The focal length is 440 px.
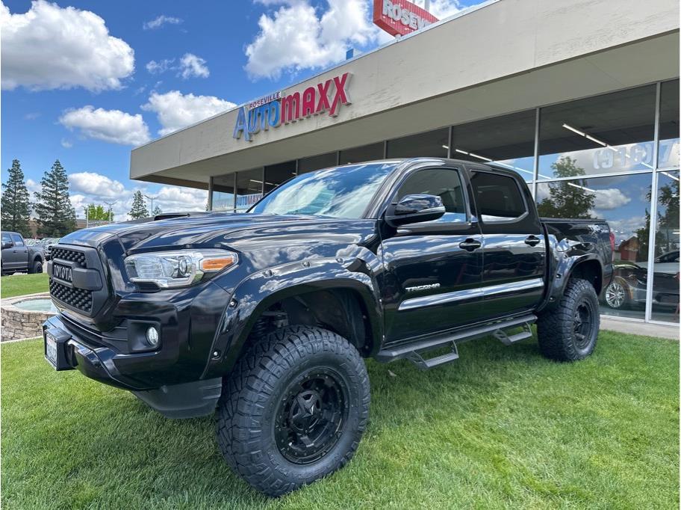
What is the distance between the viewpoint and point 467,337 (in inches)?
135

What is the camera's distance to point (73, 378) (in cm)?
396

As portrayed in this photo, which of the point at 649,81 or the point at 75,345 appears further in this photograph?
the point at 649,81

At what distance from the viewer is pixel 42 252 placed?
18078mm

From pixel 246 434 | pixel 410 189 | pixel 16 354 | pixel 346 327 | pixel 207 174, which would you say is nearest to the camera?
pixel 246 434

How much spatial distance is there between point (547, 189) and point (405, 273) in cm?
657

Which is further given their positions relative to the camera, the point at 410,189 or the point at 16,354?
the point at 16,354

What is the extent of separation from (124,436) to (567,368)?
154 inches

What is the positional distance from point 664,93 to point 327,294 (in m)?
7.34

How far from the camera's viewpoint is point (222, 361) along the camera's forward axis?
2070mm

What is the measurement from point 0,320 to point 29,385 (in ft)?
11.2

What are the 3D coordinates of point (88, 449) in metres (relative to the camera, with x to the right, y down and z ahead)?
(-1.55, 1.19, 2.68)

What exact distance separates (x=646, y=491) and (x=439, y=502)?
112 centimetres

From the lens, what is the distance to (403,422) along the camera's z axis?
3082 millimetres

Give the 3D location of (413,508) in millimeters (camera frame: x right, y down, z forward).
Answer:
(355, 1238, 2127)

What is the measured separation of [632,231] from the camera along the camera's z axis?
720 cm

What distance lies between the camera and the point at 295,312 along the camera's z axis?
8.85 feet

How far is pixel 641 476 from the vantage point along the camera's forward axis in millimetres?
2424

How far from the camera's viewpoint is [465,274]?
128 inches

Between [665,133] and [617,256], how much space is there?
2.05 metres

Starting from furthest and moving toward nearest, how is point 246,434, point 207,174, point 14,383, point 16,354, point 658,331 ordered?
point 207,174 > point 658,331 > point 16,354 > point 14,383 > point 246,434

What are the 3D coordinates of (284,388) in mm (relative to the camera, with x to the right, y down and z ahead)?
(-286, 675, 2207)

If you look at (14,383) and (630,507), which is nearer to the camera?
(630,507)
